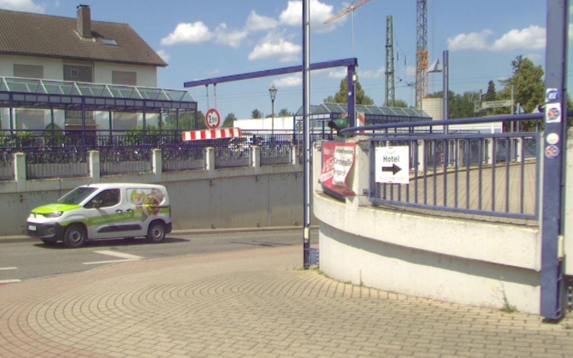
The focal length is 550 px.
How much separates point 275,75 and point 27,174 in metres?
8.31

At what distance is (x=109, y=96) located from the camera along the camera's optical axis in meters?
21.0

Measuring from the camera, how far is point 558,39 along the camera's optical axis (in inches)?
183

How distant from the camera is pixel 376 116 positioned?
114 ft

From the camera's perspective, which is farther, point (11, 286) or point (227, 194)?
point (227, 194)

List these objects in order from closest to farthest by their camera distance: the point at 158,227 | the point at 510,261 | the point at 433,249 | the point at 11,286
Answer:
the point at 510,261, the point at 433,249, the point at 11,286, the point at 158,227

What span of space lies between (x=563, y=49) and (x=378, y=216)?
103 inches

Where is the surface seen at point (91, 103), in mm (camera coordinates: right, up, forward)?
(-7572, 2825, 20500)

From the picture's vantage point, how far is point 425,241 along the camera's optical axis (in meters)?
5.88

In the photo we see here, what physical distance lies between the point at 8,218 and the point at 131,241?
12.4 ft

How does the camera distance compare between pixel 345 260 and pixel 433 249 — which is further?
pixel 345 260

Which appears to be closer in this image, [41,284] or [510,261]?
[510,261]

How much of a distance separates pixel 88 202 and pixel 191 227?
254 inches

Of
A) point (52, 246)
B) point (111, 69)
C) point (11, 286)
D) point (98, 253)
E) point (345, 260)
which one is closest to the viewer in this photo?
point (345, 260)

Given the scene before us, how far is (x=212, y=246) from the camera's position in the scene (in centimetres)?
1662

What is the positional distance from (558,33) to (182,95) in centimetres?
2125

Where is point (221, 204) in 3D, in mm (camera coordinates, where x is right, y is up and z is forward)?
(-2692, -1025, 22284)

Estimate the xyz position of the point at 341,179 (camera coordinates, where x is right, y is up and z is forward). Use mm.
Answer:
(687, -6, 7203)

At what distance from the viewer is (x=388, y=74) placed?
48360 mm

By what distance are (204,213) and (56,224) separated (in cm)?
774

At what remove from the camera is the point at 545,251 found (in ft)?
16.2

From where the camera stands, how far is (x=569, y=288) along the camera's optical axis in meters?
4.82

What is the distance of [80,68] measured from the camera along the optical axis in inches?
1417
